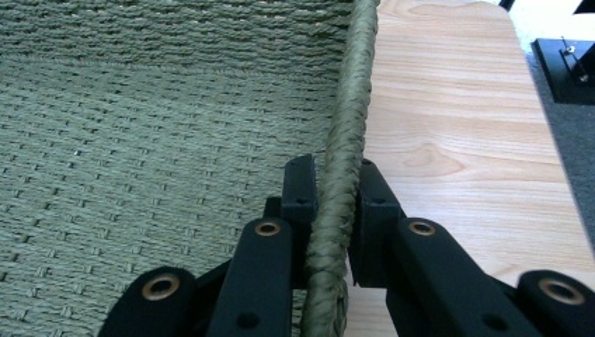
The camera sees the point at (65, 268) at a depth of 16.9 centimeters.
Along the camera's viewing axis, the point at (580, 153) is 88.7 centimeters out.
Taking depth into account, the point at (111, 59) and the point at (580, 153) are 117.2 centimeters apart.
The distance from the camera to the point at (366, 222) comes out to 7.7 centimeters.
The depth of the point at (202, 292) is 6.2 centimeters.
